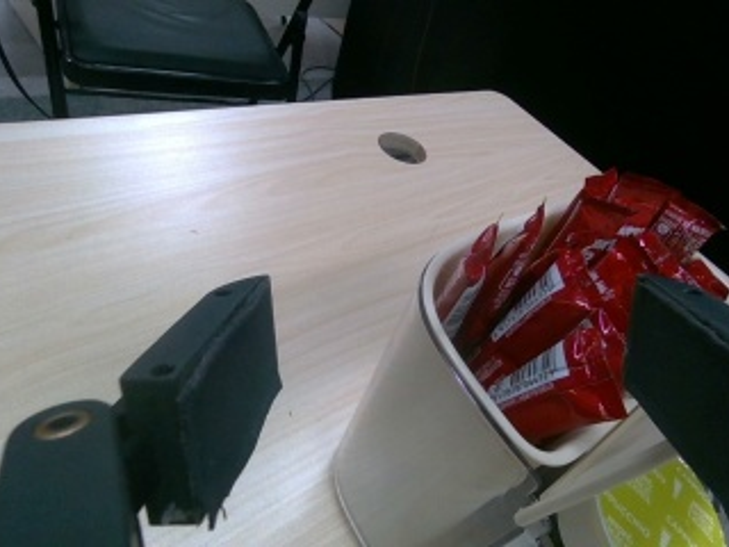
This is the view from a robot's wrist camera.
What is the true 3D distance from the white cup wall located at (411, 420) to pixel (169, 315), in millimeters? 169 mm
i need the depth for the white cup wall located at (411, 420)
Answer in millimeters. 165 mm
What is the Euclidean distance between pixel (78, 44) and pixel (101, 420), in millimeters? 970 mm
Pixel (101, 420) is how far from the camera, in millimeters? 64 mm
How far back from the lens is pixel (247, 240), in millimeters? 332 mm
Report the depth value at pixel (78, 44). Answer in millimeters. 837 mm
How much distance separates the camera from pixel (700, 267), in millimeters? 214 mm
